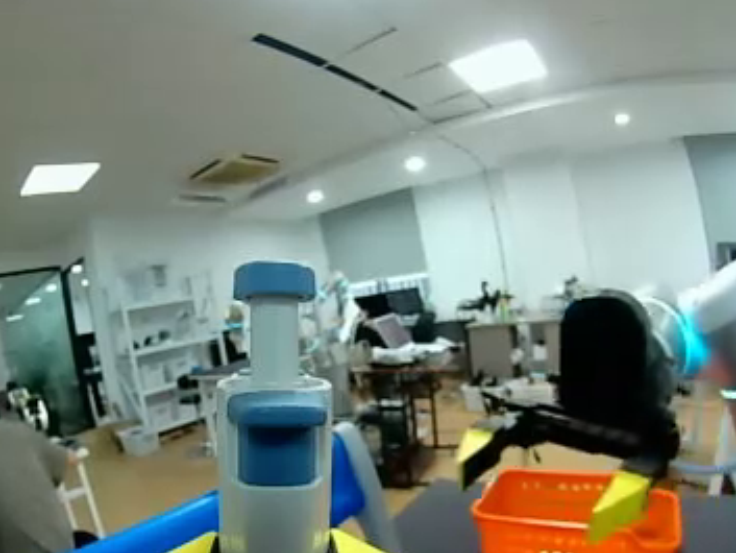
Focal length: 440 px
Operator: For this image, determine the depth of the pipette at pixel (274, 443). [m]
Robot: Maybe 0.080 m.
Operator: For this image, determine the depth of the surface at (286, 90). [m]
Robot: Maybe 2.872 m.
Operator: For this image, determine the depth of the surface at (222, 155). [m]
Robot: Maybe 3.748 m.
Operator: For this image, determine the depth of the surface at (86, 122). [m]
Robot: Maybe 2.401 m.
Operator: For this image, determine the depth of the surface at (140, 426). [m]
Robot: Maybe 3.771 m.
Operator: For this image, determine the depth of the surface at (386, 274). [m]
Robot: Maybe 6.240 m.
